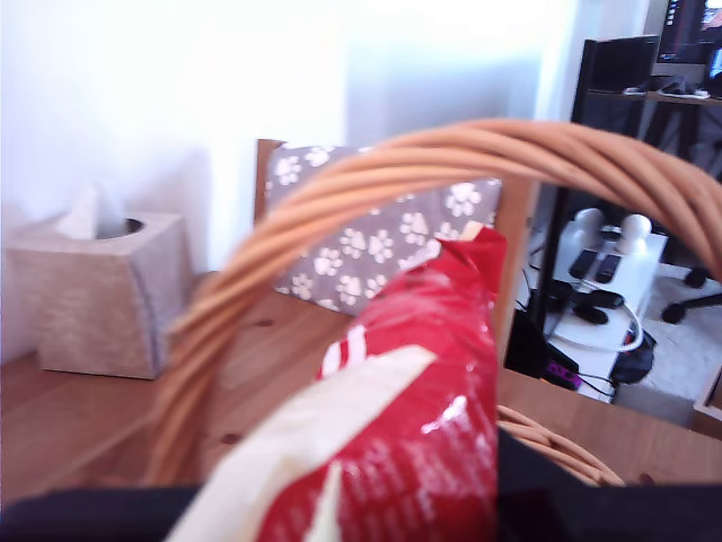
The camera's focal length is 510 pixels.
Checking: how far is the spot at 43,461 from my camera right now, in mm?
375

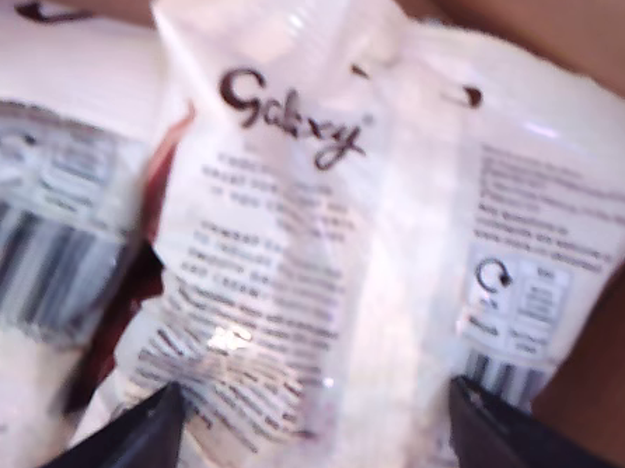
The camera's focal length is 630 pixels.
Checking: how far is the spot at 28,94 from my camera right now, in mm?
112

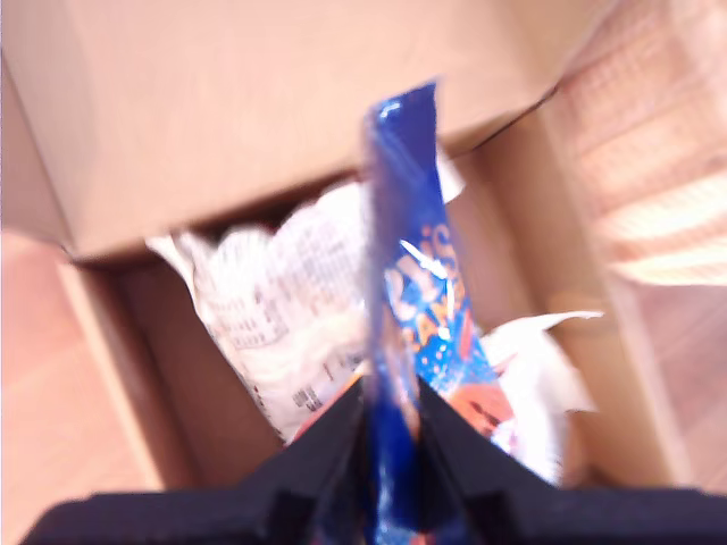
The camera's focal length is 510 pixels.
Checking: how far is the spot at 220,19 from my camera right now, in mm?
189

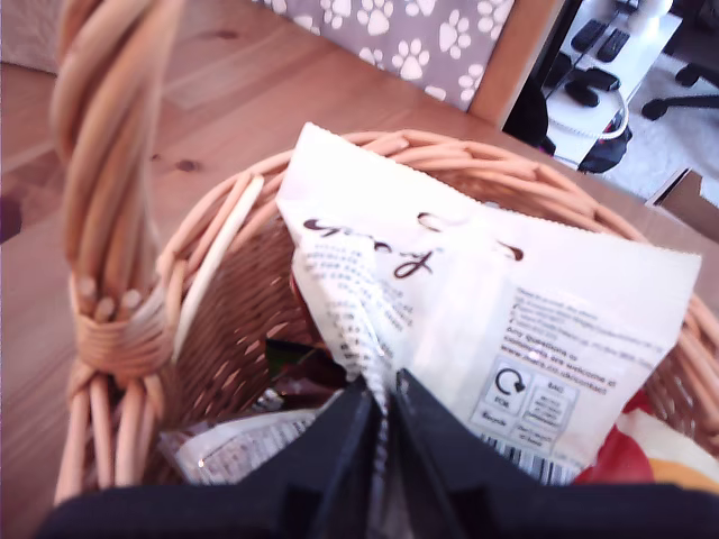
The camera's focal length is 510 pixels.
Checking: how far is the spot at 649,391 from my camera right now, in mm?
166

